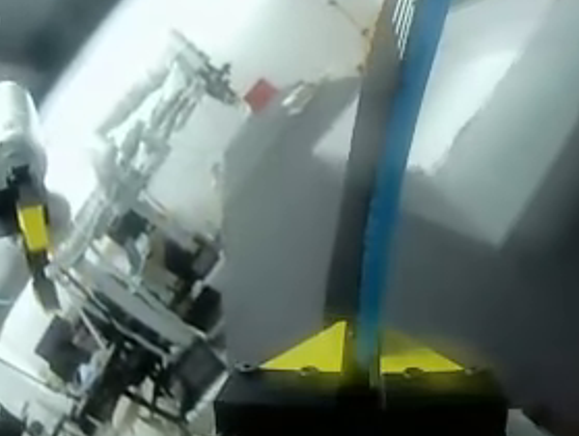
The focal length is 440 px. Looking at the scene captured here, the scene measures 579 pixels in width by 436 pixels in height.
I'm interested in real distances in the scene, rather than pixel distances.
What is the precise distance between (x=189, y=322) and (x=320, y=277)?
2014mm

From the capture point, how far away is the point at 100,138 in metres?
1.455

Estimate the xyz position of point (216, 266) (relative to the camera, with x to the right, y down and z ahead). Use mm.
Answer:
(-587, 393, 3483)

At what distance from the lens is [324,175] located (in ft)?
3.000

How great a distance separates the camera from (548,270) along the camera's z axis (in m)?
0.283

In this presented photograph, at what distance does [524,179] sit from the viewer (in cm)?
34.1

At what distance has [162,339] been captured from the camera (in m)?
2.237

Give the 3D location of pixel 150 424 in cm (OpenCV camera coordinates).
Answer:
(-102.7, 146.1, 276.0)

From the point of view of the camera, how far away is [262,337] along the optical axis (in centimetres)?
66.3

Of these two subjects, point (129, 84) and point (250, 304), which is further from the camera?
point (129, 84)

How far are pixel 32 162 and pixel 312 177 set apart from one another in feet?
2.084

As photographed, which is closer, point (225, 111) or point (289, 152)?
point (289, 152)

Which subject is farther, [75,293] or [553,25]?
[75,293]

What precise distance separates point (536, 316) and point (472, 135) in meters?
0.151

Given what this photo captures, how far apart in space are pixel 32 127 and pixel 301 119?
1191 millimetres

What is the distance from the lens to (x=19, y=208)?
0.359 m

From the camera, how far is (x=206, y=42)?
14.472 ft

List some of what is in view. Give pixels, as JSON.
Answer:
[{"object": "insole", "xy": [395, 75]}]
